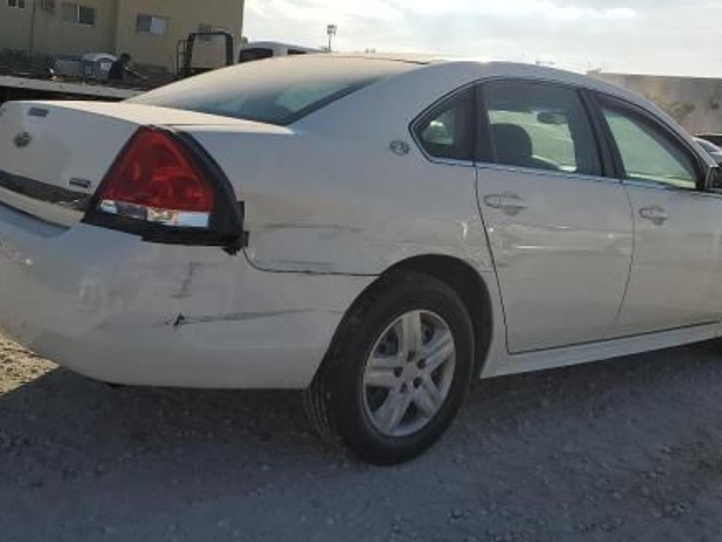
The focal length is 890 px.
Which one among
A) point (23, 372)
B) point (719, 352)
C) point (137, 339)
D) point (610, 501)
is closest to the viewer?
point (137, 339)

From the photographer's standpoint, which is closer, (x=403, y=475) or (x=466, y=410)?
(x=403, y=475)

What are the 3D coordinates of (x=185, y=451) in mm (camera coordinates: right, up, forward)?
(-682, -703, 3491)

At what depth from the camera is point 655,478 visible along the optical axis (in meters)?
3.67

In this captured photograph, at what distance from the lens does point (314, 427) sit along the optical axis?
3428 mm

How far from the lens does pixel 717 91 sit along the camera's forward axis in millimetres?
40975

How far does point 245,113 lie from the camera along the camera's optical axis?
340 cm

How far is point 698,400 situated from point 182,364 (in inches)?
117

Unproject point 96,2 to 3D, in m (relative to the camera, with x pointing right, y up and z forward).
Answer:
(-12.69, 12.89, 42.08)

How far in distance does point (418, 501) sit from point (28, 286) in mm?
1572

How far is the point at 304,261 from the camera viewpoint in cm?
305

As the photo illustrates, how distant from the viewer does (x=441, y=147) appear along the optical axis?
3.52 meters

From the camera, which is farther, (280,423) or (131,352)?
(280,423)

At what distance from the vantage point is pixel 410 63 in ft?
12.2

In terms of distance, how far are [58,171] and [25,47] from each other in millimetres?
40727

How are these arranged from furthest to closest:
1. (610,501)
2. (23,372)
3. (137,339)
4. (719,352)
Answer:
1. (719,352)
2. (23,372)
3. (610,501)
4. (137,339)

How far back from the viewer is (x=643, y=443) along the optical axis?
4038mm

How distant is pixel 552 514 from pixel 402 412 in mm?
678

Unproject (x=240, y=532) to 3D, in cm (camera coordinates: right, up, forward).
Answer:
(-40, -86, 295)

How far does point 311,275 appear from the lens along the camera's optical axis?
121 inches

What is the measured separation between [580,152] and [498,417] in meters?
1.30

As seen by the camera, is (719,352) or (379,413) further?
(719,352)

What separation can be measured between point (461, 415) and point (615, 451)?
695 millimetres
